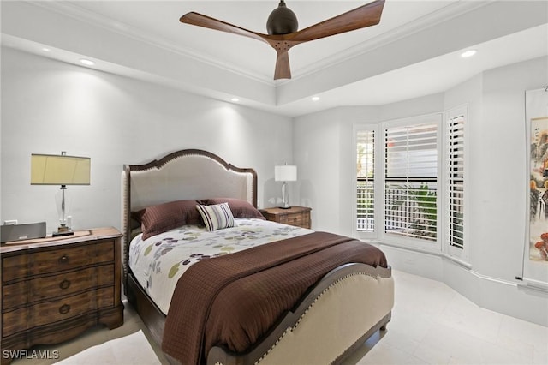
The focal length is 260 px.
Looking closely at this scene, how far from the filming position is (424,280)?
11.5ft

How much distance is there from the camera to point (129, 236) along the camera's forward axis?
9.40ft

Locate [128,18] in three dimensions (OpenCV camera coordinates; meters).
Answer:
(-1.41, -1.58, 2.55)

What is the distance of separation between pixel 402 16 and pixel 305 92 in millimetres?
1488

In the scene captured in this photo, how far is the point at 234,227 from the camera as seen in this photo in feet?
9.85

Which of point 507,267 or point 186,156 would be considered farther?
point 186,156

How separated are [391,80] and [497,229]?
1.93 metres

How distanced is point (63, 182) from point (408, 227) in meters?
4.06

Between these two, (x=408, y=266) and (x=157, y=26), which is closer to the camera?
(x=157, y=26)

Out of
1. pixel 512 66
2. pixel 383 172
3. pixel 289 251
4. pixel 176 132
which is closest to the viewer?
pixel 289 251

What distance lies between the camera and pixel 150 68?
2.91 metres

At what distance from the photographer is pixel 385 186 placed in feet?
13.2

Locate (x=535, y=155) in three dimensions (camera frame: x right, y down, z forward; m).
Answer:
(2.45, -0.25, 2.48)

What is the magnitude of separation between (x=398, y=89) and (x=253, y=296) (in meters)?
3.15

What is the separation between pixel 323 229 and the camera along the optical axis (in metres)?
4.44

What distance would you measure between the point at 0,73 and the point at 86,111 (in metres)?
0.66

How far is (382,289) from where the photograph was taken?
2.17m

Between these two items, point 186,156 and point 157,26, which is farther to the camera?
point 186,156

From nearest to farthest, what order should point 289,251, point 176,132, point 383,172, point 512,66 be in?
point 289,251
point 512,66
point 176,132
point 383,172

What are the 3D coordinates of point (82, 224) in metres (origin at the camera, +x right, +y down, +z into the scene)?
(-1.96, 0.43, 2.72)

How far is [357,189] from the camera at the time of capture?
4188mm

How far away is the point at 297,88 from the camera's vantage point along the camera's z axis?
3863 mm

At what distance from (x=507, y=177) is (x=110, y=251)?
3822mm
